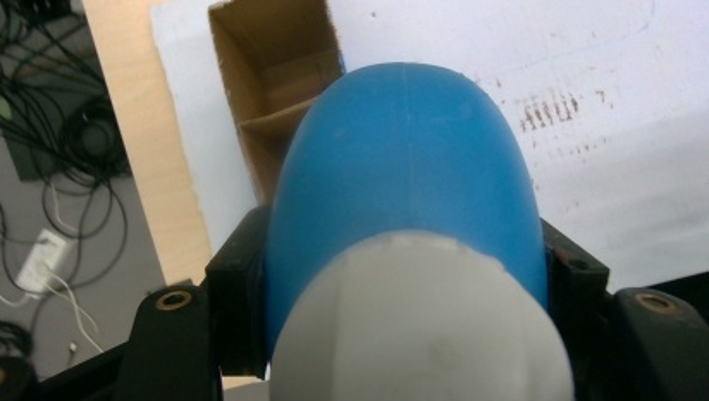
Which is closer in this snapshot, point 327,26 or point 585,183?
point 327,26

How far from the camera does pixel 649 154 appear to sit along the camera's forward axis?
1.485ft

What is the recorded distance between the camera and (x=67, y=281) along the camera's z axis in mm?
1222

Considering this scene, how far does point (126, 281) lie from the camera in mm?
1213

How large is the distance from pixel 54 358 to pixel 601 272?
1663 mm

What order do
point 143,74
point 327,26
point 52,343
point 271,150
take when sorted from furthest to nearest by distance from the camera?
point 52,343 → point 143,74 → point 327,26 → point 271,150

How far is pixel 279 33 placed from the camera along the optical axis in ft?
1.28

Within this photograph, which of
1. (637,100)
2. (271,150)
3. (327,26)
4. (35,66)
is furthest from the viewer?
(35,66)

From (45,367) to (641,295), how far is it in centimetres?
170.0

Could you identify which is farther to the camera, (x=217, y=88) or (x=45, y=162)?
(x=45, y=162)

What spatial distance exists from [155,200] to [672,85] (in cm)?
66.8

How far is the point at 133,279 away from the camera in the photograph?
1211 mm

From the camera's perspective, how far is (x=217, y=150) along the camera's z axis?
48.4cm

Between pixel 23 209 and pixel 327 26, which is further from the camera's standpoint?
pixel 23 209

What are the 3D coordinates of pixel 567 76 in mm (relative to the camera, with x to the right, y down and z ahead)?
(257, -150, 452)

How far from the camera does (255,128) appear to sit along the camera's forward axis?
0.32 metres

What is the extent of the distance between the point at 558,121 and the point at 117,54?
0.58 meters

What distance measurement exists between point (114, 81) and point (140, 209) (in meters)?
0.81

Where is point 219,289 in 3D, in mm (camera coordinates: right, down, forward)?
(-26, 17, 72)

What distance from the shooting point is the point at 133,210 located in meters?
1.20

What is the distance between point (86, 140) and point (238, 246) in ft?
4.51

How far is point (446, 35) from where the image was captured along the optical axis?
1.497 feet

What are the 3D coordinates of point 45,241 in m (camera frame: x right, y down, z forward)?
(-1.025, 0.137, 1.218)
